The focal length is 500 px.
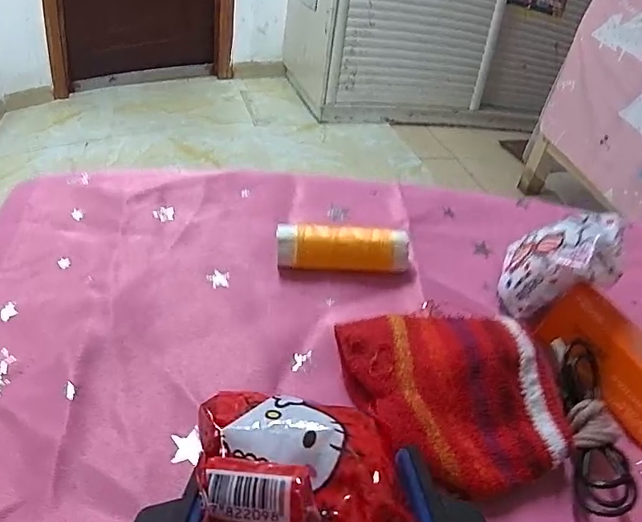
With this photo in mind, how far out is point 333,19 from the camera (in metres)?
1.776

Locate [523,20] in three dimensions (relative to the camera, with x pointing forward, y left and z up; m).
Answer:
(1.980, -0.934, 1.158)

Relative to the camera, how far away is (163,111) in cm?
204.7

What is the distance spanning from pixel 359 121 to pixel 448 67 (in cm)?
47.4

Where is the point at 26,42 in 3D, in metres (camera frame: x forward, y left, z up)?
(1.899, 1.372, 1.116)

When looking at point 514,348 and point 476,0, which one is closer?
point 514,348

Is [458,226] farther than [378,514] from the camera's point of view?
Yes

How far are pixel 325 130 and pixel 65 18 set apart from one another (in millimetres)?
1387

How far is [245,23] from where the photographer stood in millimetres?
2258

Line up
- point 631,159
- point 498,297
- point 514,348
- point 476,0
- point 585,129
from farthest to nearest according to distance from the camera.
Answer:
point 476,0 > point 585,129 > point 631,159 > point 498,297 > point 514,348

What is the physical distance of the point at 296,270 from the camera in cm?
21.7

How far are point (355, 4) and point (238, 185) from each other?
5.829 ft

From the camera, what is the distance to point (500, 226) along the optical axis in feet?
0.875

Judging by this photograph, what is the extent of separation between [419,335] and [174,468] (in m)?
0.096

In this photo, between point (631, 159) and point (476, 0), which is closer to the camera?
point (631, 159)

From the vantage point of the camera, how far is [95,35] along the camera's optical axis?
81.17 inches

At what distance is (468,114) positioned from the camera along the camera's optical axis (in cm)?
222.2

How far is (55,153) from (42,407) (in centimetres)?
190.8

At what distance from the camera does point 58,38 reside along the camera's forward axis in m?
1.946

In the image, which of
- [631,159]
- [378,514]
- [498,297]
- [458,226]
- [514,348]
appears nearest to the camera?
[378,514]

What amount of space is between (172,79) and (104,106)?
16.46 inches

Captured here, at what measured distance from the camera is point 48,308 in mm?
182

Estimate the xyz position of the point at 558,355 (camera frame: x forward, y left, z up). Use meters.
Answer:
(0.182, -0.097, -0.035)
